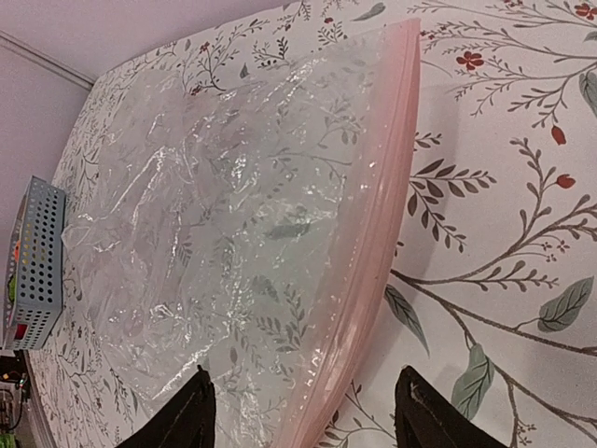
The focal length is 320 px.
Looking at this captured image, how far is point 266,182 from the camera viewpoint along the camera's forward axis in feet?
0.67

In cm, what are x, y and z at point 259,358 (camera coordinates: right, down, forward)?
(-2.3, 7.9, 17.0)

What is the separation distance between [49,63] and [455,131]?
976mm

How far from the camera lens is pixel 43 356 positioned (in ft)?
1.40

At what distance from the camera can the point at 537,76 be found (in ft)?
0.40

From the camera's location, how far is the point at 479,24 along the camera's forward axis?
146 millimetres

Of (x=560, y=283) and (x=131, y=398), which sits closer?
(x=560, y=283)

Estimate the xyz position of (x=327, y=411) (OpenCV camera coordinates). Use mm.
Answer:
(14, 93, 137)

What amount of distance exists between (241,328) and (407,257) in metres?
0.11

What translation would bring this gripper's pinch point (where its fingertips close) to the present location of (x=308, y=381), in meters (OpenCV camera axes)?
(0.003, 0.030, 0.057)

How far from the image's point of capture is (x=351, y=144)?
17.6cm

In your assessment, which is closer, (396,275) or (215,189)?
(396,275)

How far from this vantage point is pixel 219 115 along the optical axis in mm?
257

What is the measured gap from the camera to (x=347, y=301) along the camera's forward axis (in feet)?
0.48

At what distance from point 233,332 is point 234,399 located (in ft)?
0.14

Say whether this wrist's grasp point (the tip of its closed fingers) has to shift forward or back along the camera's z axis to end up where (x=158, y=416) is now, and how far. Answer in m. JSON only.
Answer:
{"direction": "back", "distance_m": 0.029}

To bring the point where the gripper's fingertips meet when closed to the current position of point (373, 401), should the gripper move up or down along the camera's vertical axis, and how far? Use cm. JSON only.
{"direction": "down", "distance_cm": 3.2}

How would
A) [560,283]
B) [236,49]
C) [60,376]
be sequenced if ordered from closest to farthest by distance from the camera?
[560,283] → [236,49] → [60,376]

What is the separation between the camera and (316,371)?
0.15 metres

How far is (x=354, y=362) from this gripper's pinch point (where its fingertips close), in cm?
5.4

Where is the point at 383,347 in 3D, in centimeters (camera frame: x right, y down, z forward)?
(3.9, 5.8, 13.5)

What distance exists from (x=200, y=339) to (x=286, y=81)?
0.641 feet

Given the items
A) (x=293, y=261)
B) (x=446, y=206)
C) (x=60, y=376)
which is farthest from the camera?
(x=60, y=376)

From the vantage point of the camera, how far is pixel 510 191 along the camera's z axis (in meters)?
0.12

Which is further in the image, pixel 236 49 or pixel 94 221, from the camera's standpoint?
pixel 94 221

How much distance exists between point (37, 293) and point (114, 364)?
235mm

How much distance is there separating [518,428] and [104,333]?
36.2 cm
